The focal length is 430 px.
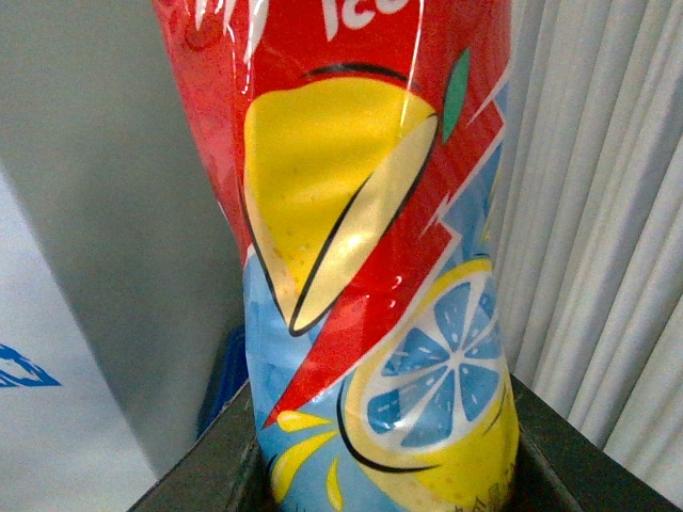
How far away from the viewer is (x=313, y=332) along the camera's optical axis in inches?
2.51

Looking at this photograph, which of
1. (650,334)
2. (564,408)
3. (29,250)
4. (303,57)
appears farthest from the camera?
(564,408)

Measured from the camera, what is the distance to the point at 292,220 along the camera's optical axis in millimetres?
63

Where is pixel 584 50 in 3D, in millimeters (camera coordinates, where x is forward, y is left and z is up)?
(391, -225, 196)

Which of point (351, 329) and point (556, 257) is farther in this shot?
point (556, 257)

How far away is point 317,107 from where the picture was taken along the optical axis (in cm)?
6.2

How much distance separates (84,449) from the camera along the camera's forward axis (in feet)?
1.194

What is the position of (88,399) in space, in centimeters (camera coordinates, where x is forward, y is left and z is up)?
(33.1, 20.0, -10.9)

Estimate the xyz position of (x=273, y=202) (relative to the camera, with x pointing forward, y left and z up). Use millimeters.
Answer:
(63, 10, 9)

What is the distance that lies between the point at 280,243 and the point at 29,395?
367 millimetres

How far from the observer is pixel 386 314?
0.062m

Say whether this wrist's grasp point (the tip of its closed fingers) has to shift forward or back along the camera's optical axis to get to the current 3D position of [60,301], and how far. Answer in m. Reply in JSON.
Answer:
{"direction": "forward", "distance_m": 0.175}

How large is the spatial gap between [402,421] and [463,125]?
0.149 ft

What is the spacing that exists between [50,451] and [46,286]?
0.188 m

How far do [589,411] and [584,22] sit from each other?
367 mm

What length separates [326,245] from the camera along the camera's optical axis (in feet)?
0.206

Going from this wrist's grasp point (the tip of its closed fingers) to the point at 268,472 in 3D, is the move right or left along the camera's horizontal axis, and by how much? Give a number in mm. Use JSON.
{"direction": "left", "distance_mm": 20}

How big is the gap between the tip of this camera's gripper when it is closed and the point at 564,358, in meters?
0.411

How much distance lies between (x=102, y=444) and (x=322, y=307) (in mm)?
391

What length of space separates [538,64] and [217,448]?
0.526 meters

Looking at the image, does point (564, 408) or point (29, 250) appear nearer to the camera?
point (29, 250)

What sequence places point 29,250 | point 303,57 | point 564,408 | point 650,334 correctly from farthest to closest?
point 564,408 > point 650,334 > point 29,250 > point 303,57

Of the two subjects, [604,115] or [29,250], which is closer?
[29,250]

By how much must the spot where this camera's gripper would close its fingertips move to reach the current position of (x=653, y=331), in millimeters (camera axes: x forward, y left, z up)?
(236, -241, -34)

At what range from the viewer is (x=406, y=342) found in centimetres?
6.3

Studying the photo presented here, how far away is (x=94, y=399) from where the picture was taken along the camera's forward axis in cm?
33.2

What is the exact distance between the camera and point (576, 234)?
1.366ft
